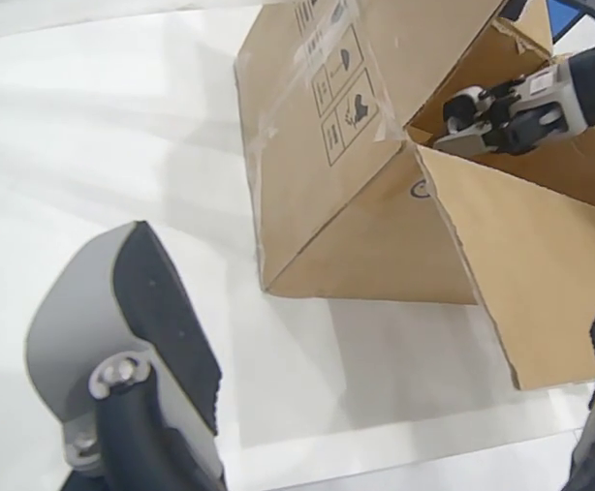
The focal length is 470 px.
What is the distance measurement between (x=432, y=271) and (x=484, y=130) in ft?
0.386

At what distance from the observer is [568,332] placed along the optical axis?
0.184 m

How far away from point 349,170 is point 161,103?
197mm

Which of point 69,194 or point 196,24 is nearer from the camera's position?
point 69,194

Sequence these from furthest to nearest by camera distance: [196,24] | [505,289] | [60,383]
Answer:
[196,24]
[505,289]
[60,383]

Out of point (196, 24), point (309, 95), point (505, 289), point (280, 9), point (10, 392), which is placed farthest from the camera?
point (196, 24)

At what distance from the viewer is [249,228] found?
1.163 feet

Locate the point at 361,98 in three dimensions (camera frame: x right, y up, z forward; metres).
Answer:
(0.034, 0.078, 0.241)

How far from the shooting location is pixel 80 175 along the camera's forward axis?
31.4cm

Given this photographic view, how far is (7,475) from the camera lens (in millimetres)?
221

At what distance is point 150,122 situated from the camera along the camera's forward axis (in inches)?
14.25

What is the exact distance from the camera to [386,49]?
223 mm

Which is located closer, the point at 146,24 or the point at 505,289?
the point at 505,289

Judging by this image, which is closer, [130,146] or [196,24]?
[130,146]

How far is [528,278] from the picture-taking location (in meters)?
0.191

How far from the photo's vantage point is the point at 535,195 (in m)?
0.243

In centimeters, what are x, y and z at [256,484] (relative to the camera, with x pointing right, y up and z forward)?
(-2.2, -13.2, 26.3)

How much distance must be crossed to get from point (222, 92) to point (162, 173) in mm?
114

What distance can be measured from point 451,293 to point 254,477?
21.8cm

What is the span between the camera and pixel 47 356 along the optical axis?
88 millimetres

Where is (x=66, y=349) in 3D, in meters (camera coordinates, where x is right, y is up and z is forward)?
(-0.039, -0.018, 0.088)

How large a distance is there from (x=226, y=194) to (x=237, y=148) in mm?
51
